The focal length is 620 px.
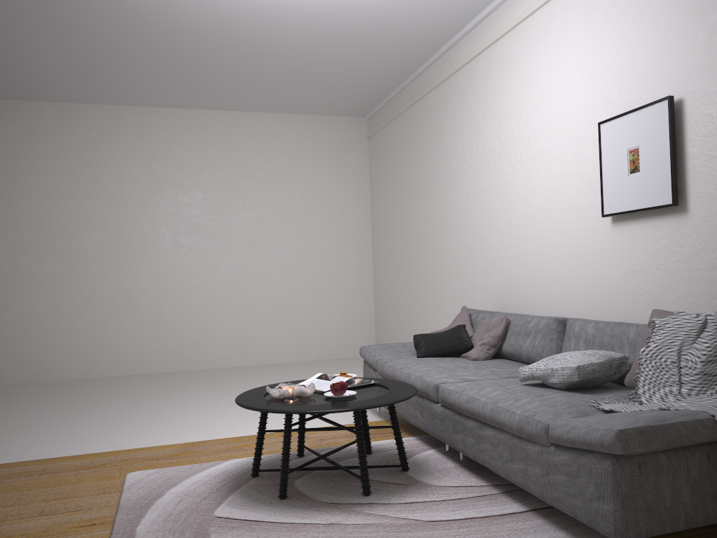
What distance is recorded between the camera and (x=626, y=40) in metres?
3.60

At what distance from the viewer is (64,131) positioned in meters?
7.21

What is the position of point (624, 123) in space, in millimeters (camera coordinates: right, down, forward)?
(1377, -835, 3547)

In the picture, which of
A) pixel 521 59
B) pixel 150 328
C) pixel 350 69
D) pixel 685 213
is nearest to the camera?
pixel 685 213

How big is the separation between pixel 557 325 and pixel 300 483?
1762mm

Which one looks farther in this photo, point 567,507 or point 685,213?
point 685,213

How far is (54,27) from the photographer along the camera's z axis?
16.9ft

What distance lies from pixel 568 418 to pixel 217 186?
20.2ft

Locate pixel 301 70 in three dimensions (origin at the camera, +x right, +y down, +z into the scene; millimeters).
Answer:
(-847, -2058, 6410)

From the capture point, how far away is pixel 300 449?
357 centimetres

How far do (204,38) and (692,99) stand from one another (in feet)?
13.4

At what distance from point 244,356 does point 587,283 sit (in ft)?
16.3

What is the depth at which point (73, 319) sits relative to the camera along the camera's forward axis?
719 cm

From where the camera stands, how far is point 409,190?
22.8ft

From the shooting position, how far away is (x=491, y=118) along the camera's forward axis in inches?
203

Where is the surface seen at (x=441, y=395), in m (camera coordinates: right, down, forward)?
(0.32, 0.69, 3.39)

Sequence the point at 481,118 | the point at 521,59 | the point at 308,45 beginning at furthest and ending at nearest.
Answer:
1. the point at 308,45
2. the point at 481,118
3. the point at 521,59

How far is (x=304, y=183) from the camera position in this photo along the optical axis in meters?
8.09

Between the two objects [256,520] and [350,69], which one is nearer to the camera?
[256,520]

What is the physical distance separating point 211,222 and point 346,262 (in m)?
1.80

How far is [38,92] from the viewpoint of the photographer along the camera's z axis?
680 cm

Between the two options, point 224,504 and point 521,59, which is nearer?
point 224,504

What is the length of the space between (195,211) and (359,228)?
212 centimetres
